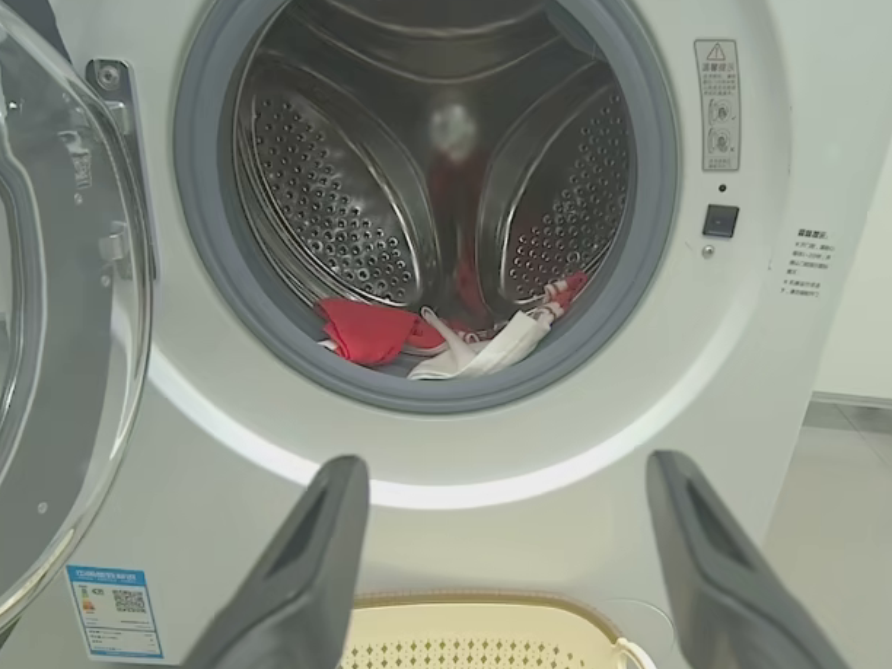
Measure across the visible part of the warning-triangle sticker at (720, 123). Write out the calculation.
True span ~ 7.9 cm
Endpoints: (715, 40), (724, 171)
Span in pixels = sqrt((724 - 715)**2 + (171 - 40)**2) = 131 px
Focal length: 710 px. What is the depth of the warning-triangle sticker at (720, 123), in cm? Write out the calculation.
Distance = focal length * true span / span in pixels = 710 * 7.9 / 131 = 42.8 cm
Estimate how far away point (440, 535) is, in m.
0.570
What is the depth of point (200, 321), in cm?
51.5
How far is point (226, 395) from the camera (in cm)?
54.1
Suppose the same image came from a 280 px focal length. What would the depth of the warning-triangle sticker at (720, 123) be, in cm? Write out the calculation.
Distance = focal length * true span / span in pixels = 280 * 7.9 / 131 = 16.9 cm
